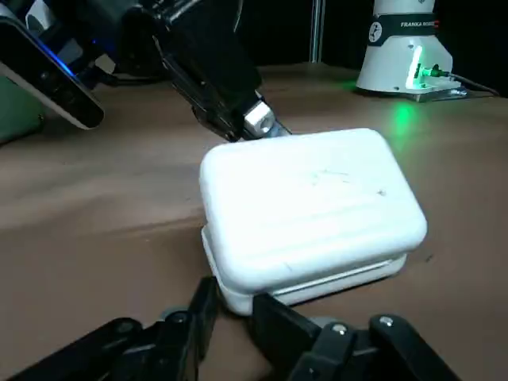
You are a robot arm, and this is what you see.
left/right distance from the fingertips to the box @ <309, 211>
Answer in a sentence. To be in line with the box @ <309, 211>, the fingertips should slide 35 millimetres to the right.
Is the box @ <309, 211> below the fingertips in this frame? No.
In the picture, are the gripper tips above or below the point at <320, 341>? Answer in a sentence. The gripper tips appear above the point at <320, 341> in the picture.
